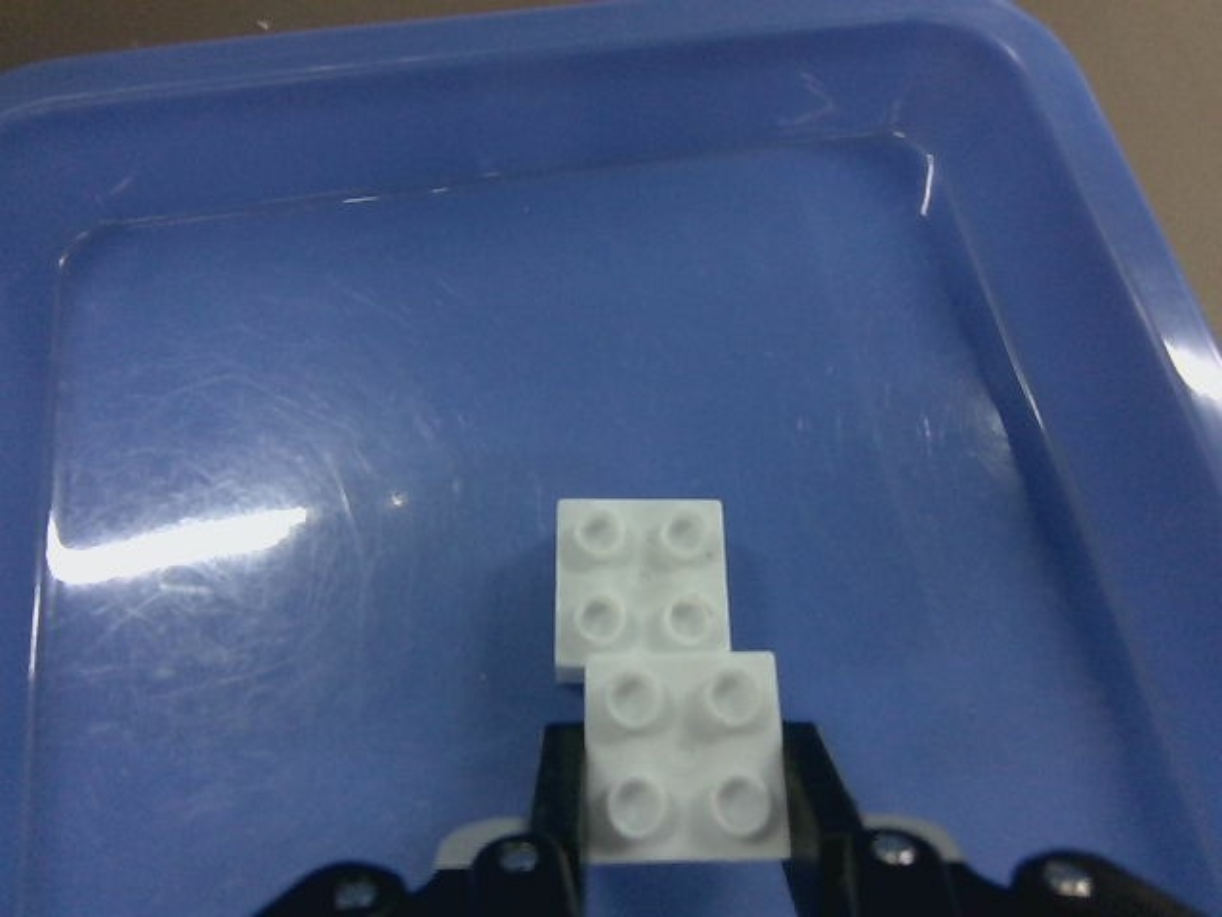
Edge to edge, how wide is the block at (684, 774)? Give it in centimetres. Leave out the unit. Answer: 3.2
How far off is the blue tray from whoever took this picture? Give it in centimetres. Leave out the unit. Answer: 21.1
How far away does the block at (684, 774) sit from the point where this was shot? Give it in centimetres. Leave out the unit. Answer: 14.3
